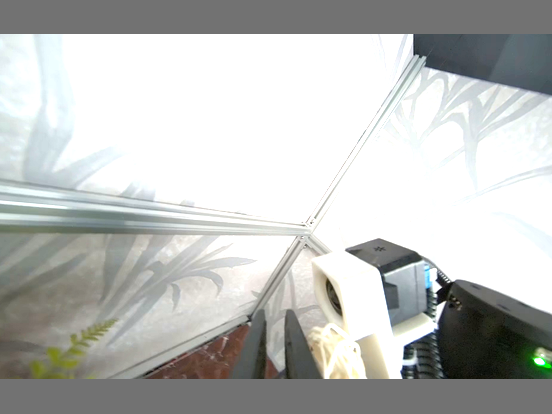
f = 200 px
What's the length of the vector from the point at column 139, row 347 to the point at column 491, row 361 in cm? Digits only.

57.4

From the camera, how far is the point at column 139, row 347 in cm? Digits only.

44.1

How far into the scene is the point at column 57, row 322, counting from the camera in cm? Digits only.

28.6

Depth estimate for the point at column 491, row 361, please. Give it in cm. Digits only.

11.2

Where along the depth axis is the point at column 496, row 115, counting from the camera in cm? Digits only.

48.0

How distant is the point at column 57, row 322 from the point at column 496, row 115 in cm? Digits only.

93.5

